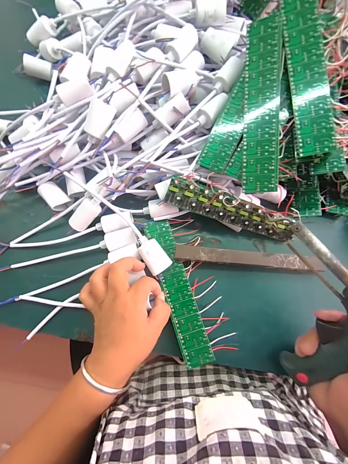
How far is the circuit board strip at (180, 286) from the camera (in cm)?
30.4
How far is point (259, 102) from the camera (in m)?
0.250
